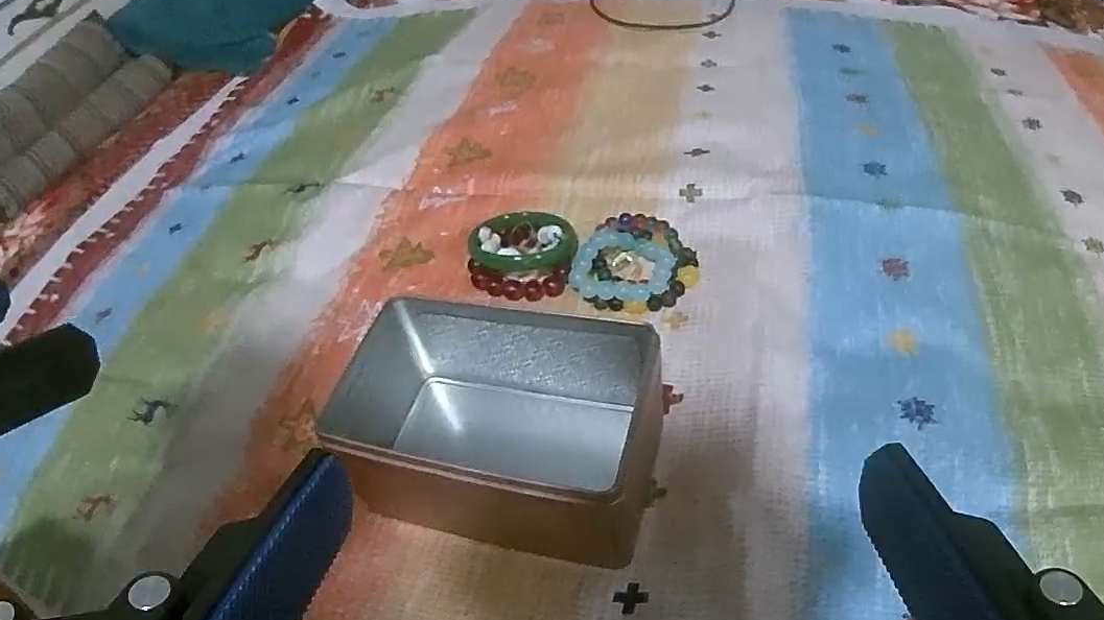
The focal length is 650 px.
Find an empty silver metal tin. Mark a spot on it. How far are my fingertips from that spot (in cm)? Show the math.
Where the fingertips would meet: pixel (621, 461), depth ~ 12.9 cm
Empty silver metal tin: pixel (504, 426), depth ~ 32.9 cm
Ahead = object depth - fingertip depth = 32.9 - 12.9 = 20.0 cm
Right of the fingertips ~ -6.0 cm
Down from the fingertips ~ 3.8 cm
Total distance = sqrt(ahead**2 + right**2 + down**2) = sqrt(20.0**2 + (-6.0)**2 + 3.8**2) = 21.2 cm
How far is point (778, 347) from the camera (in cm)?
36.0
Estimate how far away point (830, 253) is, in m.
0.41
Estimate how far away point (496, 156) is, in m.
0.52
